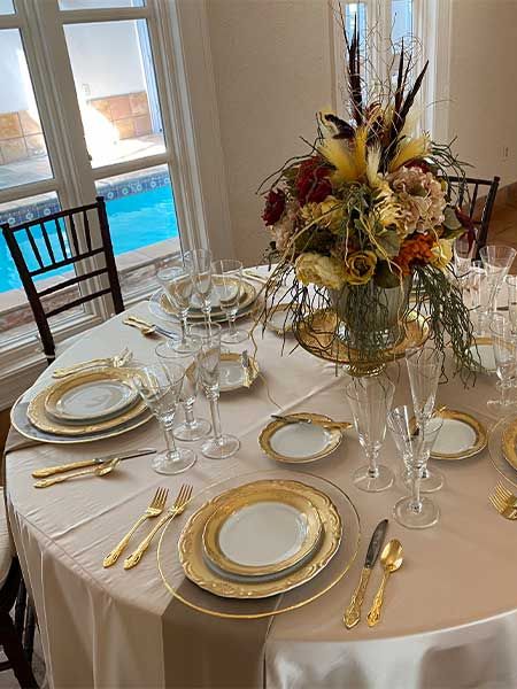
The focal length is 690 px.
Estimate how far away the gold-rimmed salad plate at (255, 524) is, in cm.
108.1
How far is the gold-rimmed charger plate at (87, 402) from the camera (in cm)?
136.3
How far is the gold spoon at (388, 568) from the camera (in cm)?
100.7
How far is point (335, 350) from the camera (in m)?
1.466
